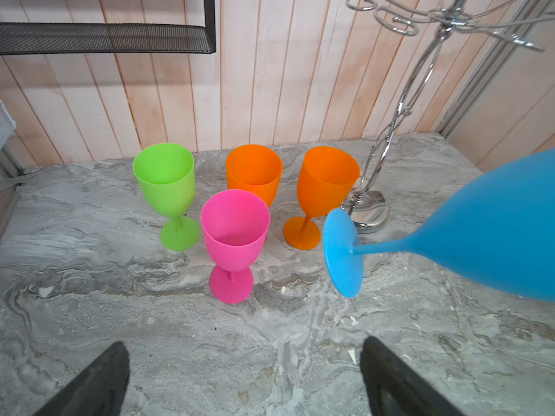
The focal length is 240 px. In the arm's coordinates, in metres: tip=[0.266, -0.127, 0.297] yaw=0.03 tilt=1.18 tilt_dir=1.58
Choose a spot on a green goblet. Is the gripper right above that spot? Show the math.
Green goblet: at (165, 165)
Where the gripper would land: (230, 414)
Offset right in the picture ~ -0.112 m
Offset up in the picture ~ 0.283 m
Picture right, in the arm's axes = (cos(yaw), sin(yaw)) = (cos(0.03), sin(0.03)) = (1.000, 0.030)
Picture up, in the arm's axes = (-sin(yaw), cos(yaw)) = (-0.030, 1.000)
Move = offset right * picture right + offset up * picture up = -0.112 * (1.000, 0.030) + 0.283 * (-0.030, 1.000) = (-0.120, 0.280) m
Target = tip + move = (0.266, -0.127) + (-0.120, 0.280) = (0.146, 0.153) m
Distance to move = sqrt((-0.120)**2 + 0.280**2) = 0.305 m
Lined up (within 0.02 m)? 0.305 >= 0.02, so no
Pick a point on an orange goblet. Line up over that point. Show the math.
Orange goblet: at (329, 174)
Where the gripper would land: (230, 414)
Offset right in the picture ~ 0.156 m
Offset up in the picture ~ 0.287 m
Picture right, in the arm's axes = (cos(yaw), sin(yaw)) = (cos(0.03), sin(0.03)) = (1.000, 0.030)
Picture up, in the arm's axes = (-sin(yaw), cos(yaw)) = (-0.030, 1.000)
Move = offset right * picture right + offset up * picture up = 0.156 * (1.000, 0.030) + 0.287 * (-0.030, 1.000) = (0.147, 0.292) m
Target = tip + move = (0.266, -0.127) + (0.147, 0.292) = (0.413, 0.165) m
Distance to move = sqrt(0.147**2 + 0.292**2) = 0.327 m
Already lined up (within 0.02 m)? 0.327 >= 0.02, so no
